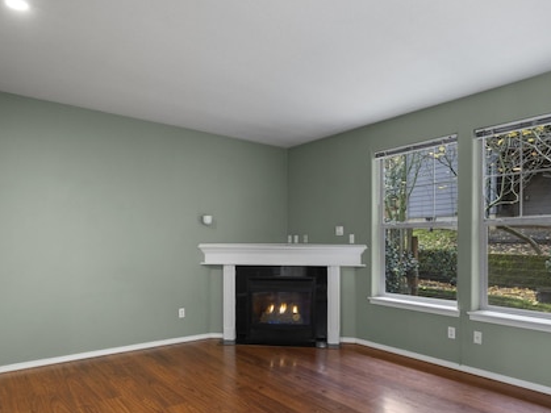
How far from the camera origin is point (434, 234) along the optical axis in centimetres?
416

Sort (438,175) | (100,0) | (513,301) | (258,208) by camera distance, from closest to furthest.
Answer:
(100,0)
(513,301)
(438,175)
(258,208)

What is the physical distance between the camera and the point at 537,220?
339 cm

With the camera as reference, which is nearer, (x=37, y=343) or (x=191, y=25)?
(x=191, y=25)

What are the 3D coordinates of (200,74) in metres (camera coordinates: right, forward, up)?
(-0.60, 3.32, 1.03)

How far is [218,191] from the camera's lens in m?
5.06

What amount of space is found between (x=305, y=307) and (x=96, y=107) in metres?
3.04

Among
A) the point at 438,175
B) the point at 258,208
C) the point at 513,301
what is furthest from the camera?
the point at 258,208

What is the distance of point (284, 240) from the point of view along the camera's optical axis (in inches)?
223

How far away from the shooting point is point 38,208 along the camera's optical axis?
3.79m

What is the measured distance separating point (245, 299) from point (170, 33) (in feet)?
9.61

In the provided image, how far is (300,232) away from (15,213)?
3258 mm

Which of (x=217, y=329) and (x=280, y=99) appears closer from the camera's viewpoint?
(x=280, y=99)

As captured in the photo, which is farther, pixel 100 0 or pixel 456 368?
pixel 456 368

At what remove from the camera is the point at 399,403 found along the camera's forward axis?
289cm

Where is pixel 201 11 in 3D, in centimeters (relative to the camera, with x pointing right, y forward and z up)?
(-42, 244, 111)

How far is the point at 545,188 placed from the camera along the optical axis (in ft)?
11.1

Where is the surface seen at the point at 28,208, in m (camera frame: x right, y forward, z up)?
(-2.28, 3.74, -0.03)

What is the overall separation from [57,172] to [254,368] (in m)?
2.63

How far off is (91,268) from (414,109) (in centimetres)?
361

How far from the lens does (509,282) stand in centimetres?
357

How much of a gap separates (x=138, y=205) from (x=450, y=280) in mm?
3291

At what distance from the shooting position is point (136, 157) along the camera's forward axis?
4438mm
